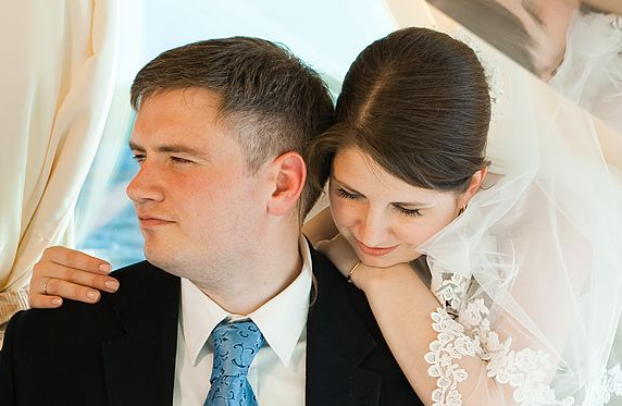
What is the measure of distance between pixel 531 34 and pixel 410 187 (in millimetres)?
491

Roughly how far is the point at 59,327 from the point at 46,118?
0.50 m

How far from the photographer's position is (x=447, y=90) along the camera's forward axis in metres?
2.36

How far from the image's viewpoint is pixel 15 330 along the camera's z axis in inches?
93.8

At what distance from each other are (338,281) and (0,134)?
880mm

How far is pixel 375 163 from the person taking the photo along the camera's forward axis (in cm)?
235

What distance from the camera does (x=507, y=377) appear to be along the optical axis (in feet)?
7.66

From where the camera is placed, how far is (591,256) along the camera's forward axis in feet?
7.88

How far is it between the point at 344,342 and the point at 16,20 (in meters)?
1.10

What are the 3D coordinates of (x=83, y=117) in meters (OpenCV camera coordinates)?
(-0.54, -0.20, 2.40)

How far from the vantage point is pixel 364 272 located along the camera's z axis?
2403mm

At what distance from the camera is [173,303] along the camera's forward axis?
95.5 inches

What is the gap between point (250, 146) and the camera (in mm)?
2339

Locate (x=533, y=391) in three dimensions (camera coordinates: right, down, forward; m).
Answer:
(0.54, 0.45, 2.34)

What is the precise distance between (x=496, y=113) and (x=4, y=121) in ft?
3.87

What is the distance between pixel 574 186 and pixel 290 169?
70 cm

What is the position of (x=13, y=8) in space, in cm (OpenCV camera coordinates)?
(-70, -46, 242)

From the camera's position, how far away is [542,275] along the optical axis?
2.37 meters
